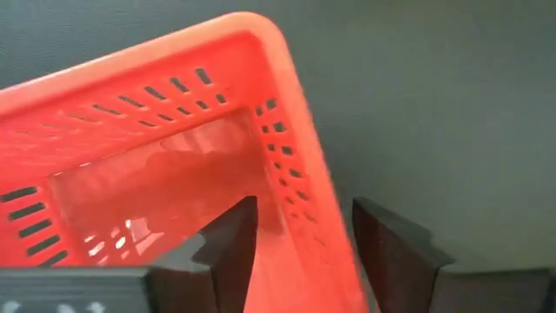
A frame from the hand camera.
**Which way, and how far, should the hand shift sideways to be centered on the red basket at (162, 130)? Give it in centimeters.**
left by 7 cm

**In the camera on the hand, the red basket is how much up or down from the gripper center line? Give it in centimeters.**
up by 2 cm

